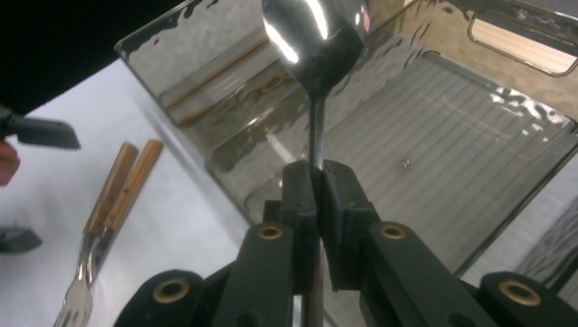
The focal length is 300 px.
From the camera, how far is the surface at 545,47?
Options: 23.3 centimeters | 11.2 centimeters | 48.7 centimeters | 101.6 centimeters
23.3 centimeters
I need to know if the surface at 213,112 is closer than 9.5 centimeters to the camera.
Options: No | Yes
No
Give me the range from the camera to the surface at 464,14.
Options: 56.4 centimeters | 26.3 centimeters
26.3 centimeters
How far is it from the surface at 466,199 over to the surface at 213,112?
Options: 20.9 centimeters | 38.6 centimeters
20.9 centimeters
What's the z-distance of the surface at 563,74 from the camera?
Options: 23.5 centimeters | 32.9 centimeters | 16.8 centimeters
23.5 centimeters
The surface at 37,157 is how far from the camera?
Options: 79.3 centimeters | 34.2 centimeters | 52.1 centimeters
34.2 centimeters
